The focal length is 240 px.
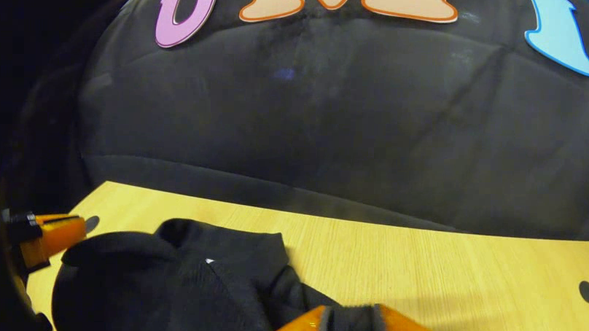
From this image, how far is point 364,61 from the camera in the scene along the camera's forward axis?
0.339 metres

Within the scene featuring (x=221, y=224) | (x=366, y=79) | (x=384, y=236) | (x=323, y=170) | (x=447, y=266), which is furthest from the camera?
(x=323, y=170)

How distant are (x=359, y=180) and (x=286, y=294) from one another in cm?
27.2

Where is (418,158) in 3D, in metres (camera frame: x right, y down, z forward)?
(0.194, -0.021, 0.348)

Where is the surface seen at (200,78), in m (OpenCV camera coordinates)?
(-0.203, -0.218, 0.451)

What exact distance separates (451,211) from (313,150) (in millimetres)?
270

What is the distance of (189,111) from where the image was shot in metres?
0.479

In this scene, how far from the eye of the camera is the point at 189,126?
0.492 m

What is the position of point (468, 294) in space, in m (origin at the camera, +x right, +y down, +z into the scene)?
(0.164, 0.132, 0.152)

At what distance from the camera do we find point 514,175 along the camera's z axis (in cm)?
27.1

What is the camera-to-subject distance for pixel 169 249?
0.766 ft

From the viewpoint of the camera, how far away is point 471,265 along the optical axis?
0.188 metres

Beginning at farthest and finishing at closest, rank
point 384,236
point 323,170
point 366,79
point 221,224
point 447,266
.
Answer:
point 323,170, point 366,79, point 221,224, point 384,236, point 447,266

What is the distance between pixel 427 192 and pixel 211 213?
342 mm

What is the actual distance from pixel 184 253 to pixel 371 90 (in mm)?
359

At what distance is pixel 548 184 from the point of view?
237mm

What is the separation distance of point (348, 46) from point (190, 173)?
438 millimetres

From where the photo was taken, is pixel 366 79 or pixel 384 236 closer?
pixel 384 236

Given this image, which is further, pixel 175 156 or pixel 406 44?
pixel 175 156

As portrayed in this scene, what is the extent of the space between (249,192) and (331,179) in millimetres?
179

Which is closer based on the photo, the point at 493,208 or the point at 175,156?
the point at 493,208

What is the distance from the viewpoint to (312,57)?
369 mm

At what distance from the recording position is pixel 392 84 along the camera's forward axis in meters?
0.334
